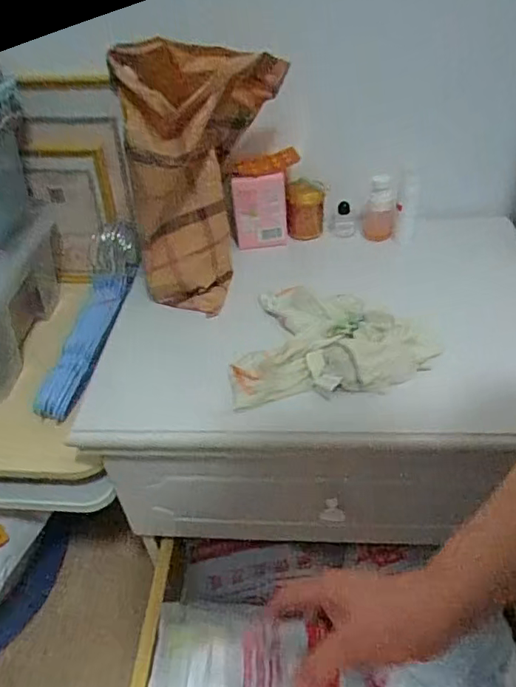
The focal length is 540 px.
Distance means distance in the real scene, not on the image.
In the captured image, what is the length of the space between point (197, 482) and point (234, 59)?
43.0 cm

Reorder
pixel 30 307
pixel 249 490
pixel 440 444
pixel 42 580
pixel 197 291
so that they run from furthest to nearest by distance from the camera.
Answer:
1. pixel 42 580
2. pixel 30 307
3. pixel 197 291
4. pixel 249 490
5. pixel 440 444

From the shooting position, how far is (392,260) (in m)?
0.786

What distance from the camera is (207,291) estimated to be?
0.640 meters

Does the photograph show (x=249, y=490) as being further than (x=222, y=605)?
No

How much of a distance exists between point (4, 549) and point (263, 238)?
52.2cm

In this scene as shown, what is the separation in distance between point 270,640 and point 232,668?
0.028 metres

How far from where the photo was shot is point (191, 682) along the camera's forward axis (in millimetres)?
331

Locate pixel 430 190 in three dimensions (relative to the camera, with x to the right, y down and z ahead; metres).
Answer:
(0.242, -0.214, 0.759)

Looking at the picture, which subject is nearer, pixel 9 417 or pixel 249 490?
pixel 249 490

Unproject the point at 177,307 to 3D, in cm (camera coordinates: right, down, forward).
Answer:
(-9.4, -4.2, 63.3)

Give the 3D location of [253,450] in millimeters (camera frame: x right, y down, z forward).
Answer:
(-5, 101, 509)

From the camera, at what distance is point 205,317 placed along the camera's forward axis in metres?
0.633

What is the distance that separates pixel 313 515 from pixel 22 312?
474 millimetres

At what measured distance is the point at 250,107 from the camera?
59.6cm

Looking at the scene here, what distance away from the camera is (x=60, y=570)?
87.0cm

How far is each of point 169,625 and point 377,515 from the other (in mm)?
252

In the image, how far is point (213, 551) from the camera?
2.189 feet

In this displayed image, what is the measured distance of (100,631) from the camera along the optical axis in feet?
2.812

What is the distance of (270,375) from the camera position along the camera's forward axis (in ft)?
1.736

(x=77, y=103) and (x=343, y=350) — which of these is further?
(x=77, y=103)

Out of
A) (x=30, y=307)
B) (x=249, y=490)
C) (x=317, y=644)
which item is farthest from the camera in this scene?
(x=30, y=307)

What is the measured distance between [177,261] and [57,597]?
593 mm
